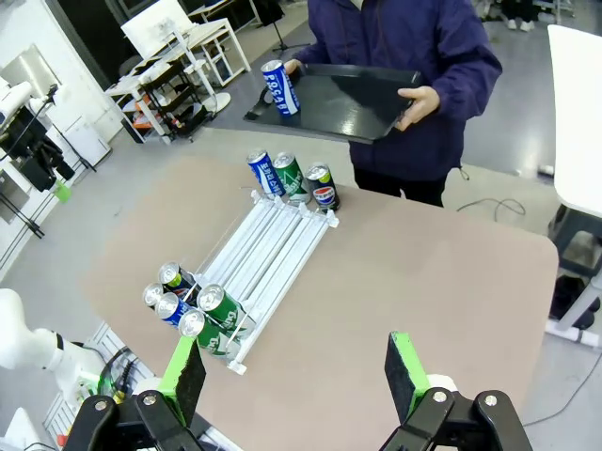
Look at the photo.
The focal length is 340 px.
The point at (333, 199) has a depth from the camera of 73.3 centimetres.
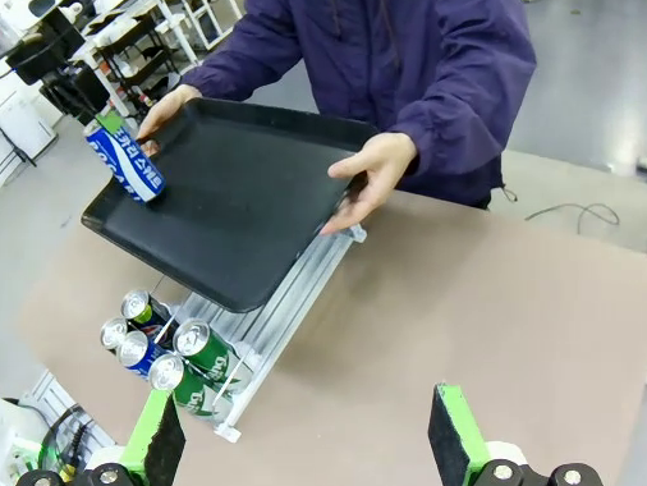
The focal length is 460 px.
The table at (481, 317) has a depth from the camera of 59.7 centimetres.
